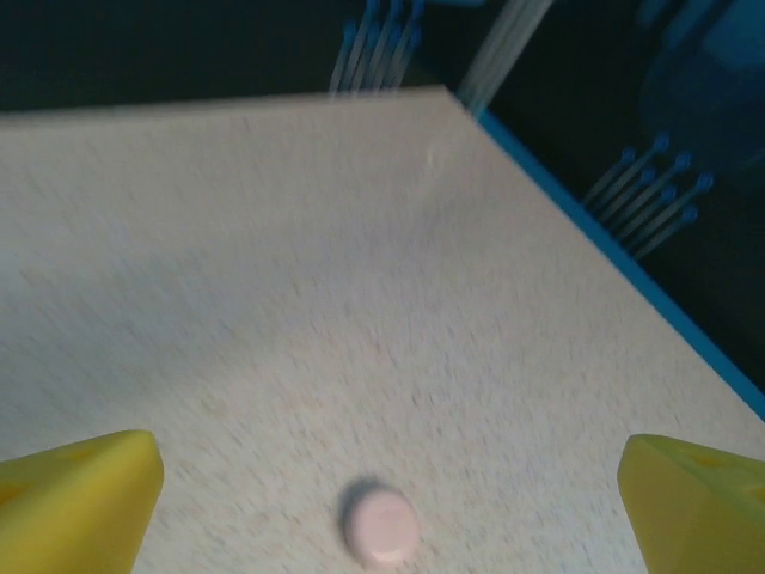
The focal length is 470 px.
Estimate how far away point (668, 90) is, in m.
0.58
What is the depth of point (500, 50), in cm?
70.1
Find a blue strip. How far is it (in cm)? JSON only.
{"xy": [622, 269], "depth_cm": 64.5}
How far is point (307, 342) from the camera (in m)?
0.38
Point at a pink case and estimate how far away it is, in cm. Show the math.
Position in the image: (380, 524)
Endpoints: (349, 547), (415, 513)
Size in the image = sqrt((415 - 349)^2 + (547 - 513)^2) = 74 px
Physical size: about 4.8 cm
Distance from the camera = focal length * physical size / size in the image = 470 * 4.8 / 74 = 30.5 cm
